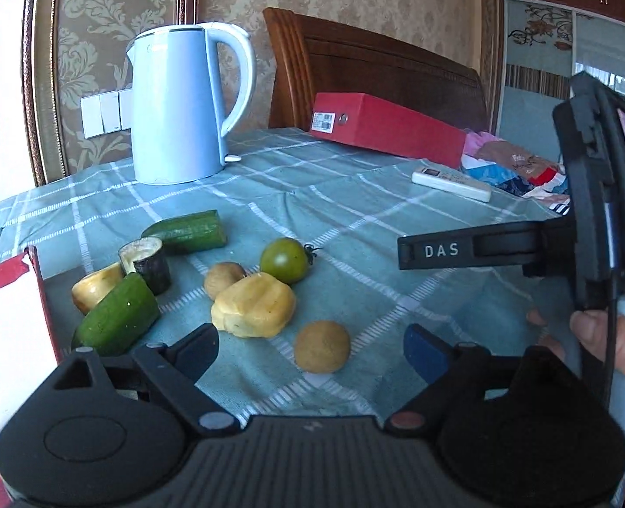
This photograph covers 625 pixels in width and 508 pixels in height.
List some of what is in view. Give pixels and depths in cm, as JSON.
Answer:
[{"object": "red-edged white box", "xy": [39, 294], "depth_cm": 15.2}, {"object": "green tomato", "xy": [285, 260], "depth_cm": 22.8}, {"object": "yellow chunk", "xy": [255, 305], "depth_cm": 18.3}, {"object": "blue kettle", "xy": [179, 102], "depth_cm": 38.8}, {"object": "small brown round fruit", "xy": [322, 347], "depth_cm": 16.0}]

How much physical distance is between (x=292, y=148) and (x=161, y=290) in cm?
45.2

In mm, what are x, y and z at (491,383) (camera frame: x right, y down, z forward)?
(54, 39, 82)

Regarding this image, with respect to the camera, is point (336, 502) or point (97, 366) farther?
point (97, 366)

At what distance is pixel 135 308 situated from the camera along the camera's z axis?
171 mm

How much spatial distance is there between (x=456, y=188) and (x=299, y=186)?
224mm

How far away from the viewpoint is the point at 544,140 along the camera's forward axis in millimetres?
2349

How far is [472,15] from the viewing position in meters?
1.607

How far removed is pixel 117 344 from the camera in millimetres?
159

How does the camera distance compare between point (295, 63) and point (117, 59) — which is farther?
point (295, 63)

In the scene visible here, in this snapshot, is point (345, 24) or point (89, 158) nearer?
point (89, 158)

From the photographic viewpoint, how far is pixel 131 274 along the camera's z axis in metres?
0.183

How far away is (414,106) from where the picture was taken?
1254 mm

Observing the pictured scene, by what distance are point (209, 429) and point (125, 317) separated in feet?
0.454

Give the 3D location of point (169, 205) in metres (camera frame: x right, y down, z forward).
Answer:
(-0.170, -0.057, 0.360)

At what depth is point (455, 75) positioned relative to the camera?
1.532m

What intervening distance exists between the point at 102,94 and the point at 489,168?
3.136 feet

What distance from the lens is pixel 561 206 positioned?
0.638 meters
